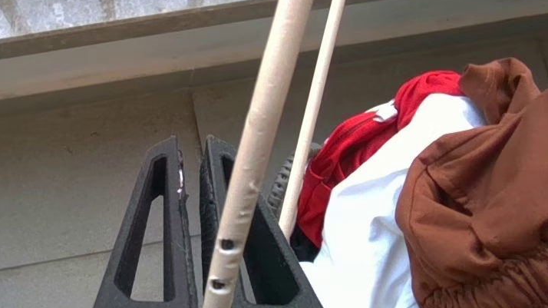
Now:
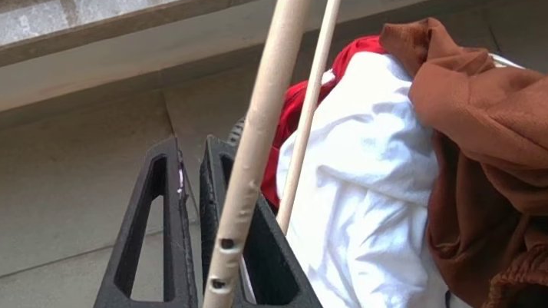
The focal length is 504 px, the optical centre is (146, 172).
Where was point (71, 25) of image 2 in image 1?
[109, 19]
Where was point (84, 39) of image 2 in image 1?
[121, 34]
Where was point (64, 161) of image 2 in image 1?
[80, 154]
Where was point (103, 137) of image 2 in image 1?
[125, 132]
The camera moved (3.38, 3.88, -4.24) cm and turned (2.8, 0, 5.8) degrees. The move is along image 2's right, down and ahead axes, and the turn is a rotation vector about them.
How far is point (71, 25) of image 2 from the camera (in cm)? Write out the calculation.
In image 1: (109, 19)
Lens distortion: small
Without the rotation = (109, 19) rotated by (-2.8, 0, -5.8) degrees = (96, 50)
Shift in x = 96 - 71 = 25 px
Pixels from centre = 96 - 146 = -50 px
Depth = (focal length × move right - pixels from centre × move ahead) / shift = (504 × 3.38 - (-50) × (-4.24)) / 25 = (1703.52 - 212) / 25 = 1491.52 / 25 = 59.7 cm
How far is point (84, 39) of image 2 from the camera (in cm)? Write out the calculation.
In image 1: (121, 34)
Lens distortion: small
Without the rotation = (121, 34) rotated by (-2.8, 0, -5.8) degrees = (109, 63)
Shift in x = 109 - 84 = 25 px
Pixels from centre = 109 - 146 = -37 px
Depth = (focal length × move right - pixels from centre × move ahead) / shift = (504 × 3.38 - (-37) × (-4.24)) / 25 = (1703.52 - 156.88) / 25 = 1546.64 / 25 = 61.9 cm
